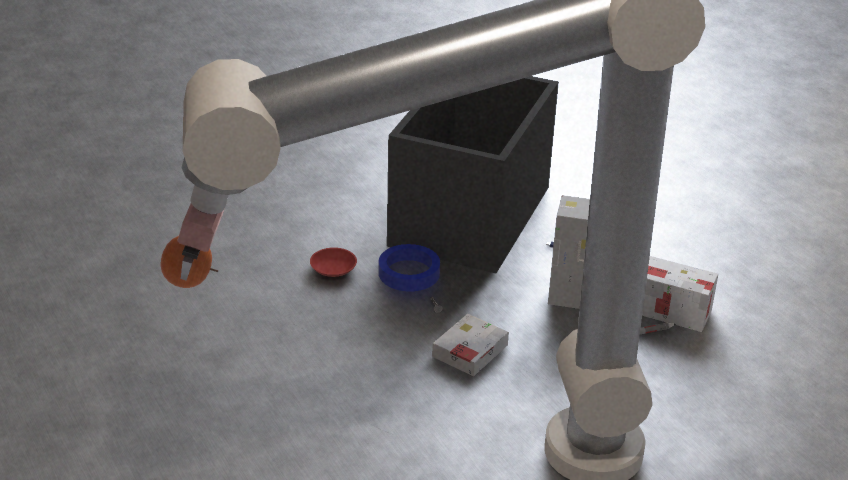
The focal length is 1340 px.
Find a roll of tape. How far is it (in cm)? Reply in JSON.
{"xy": [404, 279], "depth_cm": 219.3}
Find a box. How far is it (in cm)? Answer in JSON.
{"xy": [470, 344], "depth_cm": 205.1}
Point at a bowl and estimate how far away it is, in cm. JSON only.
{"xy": [333, 261], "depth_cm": 226.4}
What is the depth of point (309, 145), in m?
2.591
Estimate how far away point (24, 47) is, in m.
2.904
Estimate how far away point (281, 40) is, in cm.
296.8
